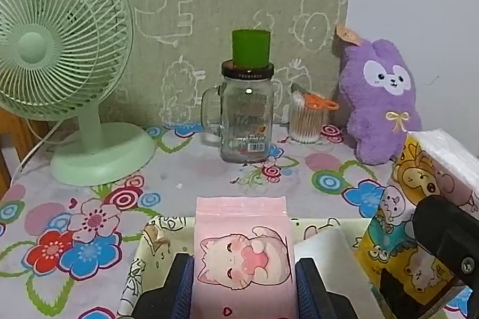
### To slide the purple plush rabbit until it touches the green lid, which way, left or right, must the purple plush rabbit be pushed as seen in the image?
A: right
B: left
B

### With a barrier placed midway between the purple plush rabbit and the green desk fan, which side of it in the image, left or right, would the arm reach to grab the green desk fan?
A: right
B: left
B

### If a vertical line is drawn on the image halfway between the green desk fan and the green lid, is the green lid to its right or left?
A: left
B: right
B

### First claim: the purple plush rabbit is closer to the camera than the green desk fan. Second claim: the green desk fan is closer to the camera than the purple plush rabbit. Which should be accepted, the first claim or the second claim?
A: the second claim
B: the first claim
A

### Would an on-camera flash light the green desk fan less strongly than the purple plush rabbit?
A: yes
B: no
B

